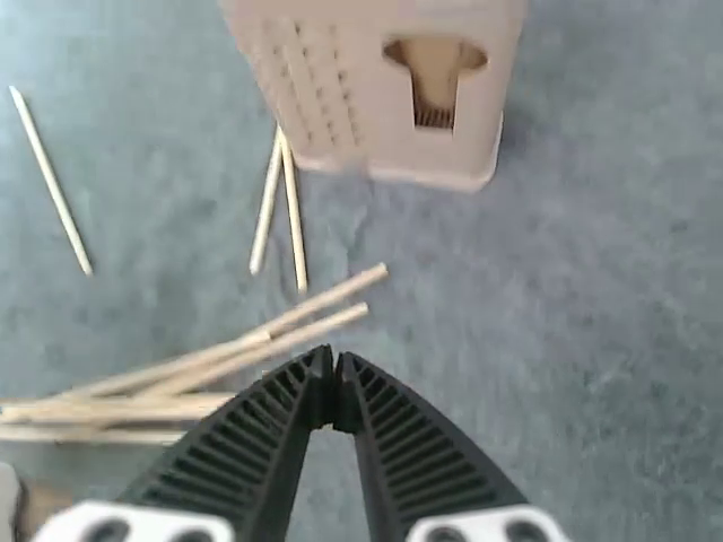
Query: What's the distance to the basket @ (374, 90) from the camera position? A rough figure will do.
Result: The distance from the camera to the basket @ (374, 90) comes out to 0.27 meters.
Query: How far away does point (540, 178) sit from the point where this was shot? A rough figure will do.
Result: Point (540, 178) is at a depth of 0.33 meters.
Query: Relative to the camera, is point (686, 197) nearer than point (208, 134)?
Result: yes
Query: Given point (64, 70) and point (210, 513), return the one closer to the camera.
Result: In the depth comparison of point (64, 70) and point (210, 513), the closer one is point (210, 513).
